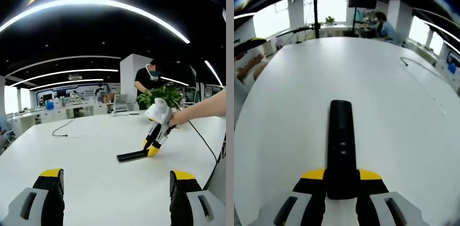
I wonder if the white table near 400,117 is further away from the camera than the black remote control near 341,141.
1) Yes
2) No
Answer: 1
Tell me the distance between the camera and pixel 275,86.
1) 21.7 cm
2) 37.4 cm
Answer: 1
Please tell me the depth of pixel 278,95 as seen from the camera.
1) 19.5 cm
2) 35.0 cm
Answer: 1
